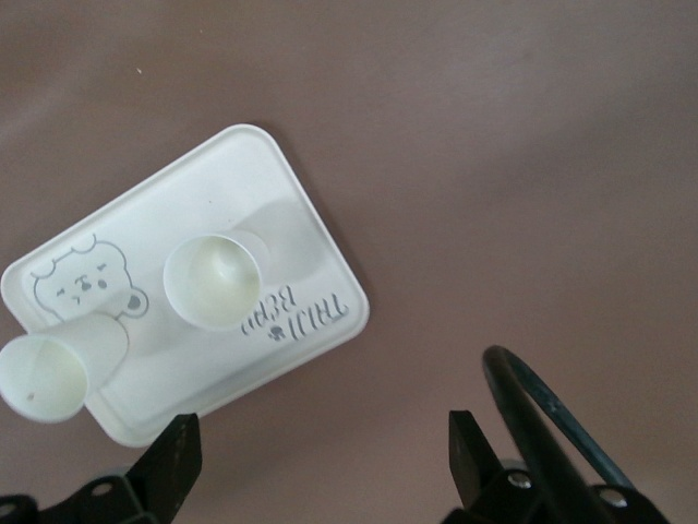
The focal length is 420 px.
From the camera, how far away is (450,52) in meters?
0.357

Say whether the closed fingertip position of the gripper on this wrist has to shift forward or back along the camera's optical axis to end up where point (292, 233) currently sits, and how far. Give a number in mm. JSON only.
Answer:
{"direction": "forward", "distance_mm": 230}

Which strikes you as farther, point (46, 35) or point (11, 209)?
point (11, 209)

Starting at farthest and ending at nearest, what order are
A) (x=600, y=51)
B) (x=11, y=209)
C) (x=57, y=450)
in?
(x=57, y=450)
(x=11, y=209)
(x=600, y=51)

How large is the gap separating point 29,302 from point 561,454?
48.9 centimetres

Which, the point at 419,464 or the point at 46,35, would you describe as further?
the point at 419,464

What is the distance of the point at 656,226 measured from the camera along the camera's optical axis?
386 millimetres

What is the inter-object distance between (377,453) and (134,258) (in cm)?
31.7

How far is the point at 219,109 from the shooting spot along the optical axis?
37.2 centimetres

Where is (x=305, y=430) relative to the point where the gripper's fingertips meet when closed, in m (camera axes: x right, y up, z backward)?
(-0.037, -0.116, -0.280)

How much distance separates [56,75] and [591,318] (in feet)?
1.776

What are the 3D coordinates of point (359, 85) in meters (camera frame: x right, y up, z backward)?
(0.007, 0.154, -0.365)

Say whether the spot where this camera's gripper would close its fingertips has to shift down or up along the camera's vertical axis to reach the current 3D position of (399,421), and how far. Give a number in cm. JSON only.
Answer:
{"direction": "down", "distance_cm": 10.5}

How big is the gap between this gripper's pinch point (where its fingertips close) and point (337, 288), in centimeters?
24.4

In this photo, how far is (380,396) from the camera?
1.418 ft

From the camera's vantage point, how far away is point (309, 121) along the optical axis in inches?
14.68

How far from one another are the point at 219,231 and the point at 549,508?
36.0 cm

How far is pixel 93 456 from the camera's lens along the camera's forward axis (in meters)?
0.454

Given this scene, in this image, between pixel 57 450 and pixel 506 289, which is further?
pixel 57 450

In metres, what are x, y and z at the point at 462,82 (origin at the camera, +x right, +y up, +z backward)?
(0.096, 0.156, -0.362)

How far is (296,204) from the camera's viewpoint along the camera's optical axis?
0.387 meters

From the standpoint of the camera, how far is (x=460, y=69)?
14.17 inches

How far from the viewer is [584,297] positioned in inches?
15.85

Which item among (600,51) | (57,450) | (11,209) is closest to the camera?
(600,51)

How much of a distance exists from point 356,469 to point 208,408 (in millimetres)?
170

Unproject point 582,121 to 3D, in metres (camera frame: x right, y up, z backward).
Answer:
(0.203, 0.124, -0.367)

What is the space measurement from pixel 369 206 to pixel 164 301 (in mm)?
220
